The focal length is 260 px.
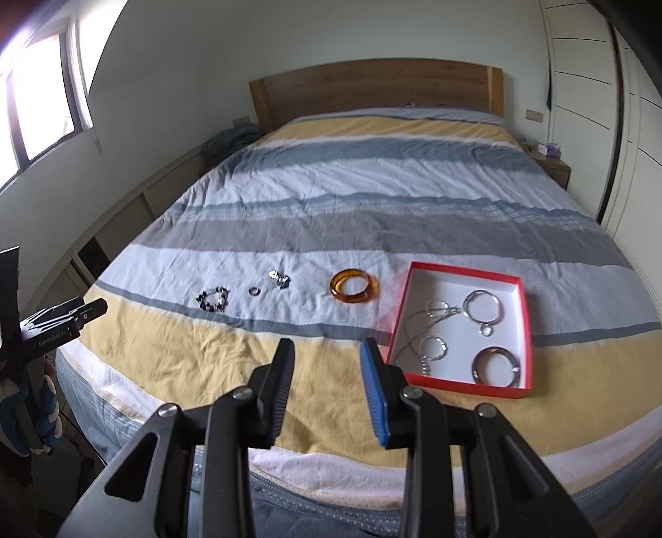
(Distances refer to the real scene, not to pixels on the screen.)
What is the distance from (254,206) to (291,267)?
1.194 feet

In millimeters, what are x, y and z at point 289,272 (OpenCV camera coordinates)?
(-77, -12, 503)

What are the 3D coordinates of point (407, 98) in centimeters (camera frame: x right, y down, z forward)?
(54.3, -123.4, 135.5)

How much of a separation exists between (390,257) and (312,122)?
1.28 m

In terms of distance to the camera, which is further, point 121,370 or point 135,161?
point 135,161

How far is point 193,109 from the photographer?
4.895 ft

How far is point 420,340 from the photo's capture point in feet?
1.16

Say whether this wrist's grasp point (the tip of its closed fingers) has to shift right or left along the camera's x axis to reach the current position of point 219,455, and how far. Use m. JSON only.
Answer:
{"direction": "left", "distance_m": 0.029}

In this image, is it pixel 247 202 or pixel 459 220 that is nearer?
pixel 459 220

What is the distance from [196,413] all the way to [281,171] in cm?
101.9

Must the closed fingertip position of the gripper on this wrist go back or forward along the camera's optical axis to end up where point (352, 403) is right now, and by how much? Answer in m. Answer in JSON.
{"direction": "forward", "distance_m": 0.167}

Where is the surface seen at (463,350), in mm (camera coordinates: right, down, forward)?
(200, 105, 326)

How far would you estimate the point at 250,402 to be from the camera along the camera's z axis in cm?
7.2

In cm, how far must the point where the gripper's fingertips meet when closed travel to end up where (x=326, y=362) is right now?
23.1

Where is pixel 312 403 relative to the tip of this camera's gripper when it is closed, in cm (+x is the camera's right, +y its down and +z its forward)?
(-2.1, 12.7, 17.6)

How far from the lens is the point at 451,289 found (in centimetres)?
40.5

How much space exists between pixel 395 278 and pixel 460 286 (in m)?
0.12

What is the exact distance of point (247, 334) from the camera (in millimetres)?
411

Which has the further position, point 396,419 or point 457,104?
point 457,104

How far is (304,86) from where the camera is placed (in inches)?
56.85

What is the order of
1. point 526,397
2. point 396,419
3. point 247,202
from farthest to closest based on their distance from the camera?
point 247,202
point 526,397
point 396,419

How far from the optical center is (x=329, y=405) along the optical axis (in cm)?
29.9

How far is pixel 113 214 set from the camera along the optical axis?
106.2 cm

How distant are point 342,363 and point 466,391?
0.18 meters

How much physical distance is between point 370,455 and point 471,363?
0.19m

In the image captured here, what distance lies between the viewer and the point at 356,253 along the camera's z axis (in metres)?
0.51

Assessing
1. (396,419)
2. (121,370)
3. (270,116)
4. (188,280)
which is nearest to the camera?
(396,419)
